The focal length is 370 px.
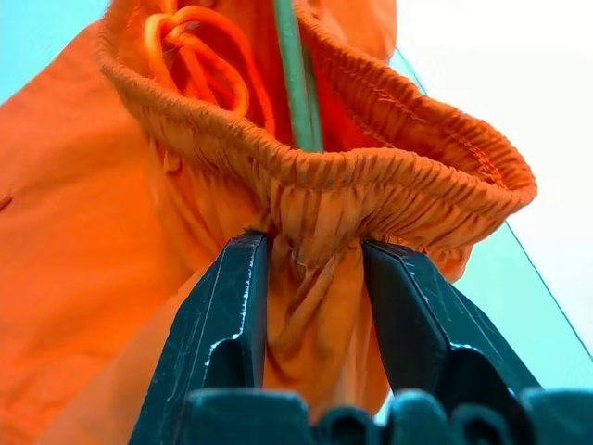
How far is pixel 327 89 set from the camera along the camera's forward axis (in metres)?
0.109

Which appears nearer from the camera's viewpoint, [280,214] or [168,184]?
[280,214]

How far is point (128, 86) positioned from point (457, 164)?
0.285 ft

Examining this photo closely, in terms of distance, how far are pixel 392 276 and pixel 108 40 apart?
10.1cm

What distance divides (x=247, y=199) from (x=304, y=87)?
0.035 meters

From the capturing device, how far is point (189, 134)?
8.8 centimetres

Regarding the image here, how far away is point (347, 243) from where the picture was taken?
9.1cm

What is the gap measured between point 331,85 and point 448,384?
0.082 metres

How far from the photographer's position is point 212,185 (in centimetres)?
10.3

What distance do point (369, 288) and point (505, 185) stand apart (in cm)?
4.2

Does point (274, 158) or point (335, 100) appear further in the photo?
point (335, 100)

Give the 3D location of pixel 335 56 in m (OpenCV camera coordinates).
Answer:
(0.012, -0.046, 0.100)

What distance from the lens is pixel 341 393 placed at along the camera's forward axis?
0.093m

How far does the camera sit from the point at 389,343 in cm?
8.0

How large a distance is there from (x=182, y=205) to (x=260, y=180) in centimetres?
4.9

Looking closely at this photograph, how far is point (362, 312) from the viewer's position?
97mm

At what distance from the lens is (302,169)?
70mm

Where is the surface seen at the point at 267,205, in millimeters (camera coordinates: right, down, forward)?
(-6, -4, 88)

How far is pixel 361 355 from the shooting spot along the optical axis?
3.85 inches

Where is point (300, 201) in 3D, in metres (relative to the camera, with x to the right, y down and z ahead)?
(0.002, -0.004, 0.077)
